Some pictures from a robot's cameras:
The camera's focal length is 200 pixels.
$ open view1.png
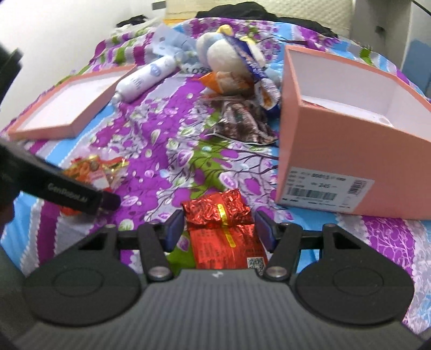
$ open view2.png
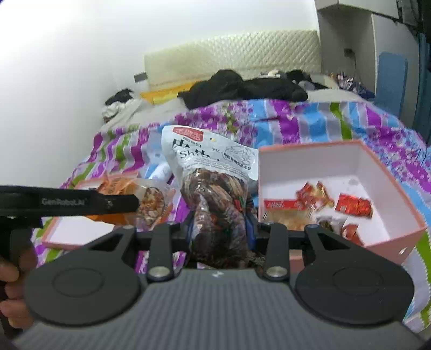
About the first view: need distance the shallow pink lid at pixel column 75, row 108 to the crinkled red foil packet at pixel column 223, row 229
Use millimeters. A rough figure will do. 510 mm
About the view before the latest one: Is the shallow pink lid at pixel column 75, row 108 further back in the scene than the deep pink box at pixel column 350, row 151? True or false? true
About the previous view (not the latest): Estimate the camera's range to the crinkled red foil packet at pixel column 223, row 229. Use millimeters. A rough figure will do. 136 mm
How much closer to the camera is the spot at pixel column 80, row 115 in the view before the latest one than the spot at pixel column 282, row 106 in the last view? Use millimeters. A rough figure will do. 441 mm
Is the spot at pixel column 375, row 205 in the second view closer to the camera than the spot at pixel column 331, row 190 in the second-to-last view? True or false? false
